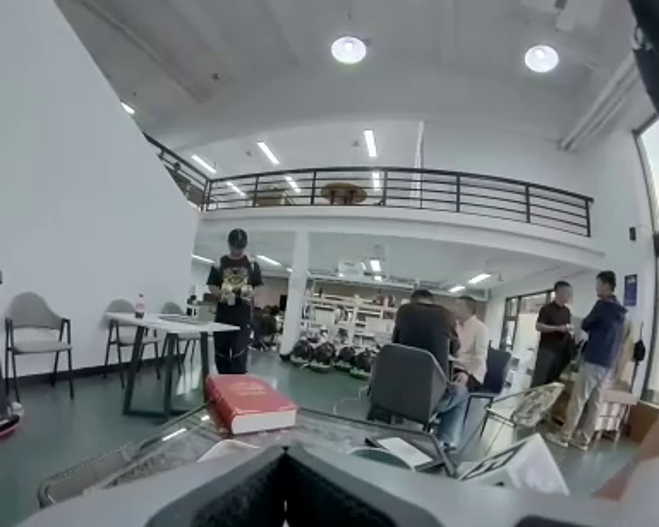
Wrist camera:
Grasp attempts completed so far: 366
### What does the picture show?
A wide-angle view of a large indoor workspace with a railed upper level, several people standing or sitting, chairs, tables and a thick red book in the foreground.

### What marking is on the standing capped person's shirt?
A pale graphic print on black.

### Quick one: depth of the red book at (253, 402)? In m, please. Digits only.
0.53

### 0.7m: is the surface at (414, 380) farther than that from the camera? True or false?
True.

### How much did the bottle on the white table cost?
Can't tell from the photo.

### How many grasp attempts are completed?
366 grasp attempts.

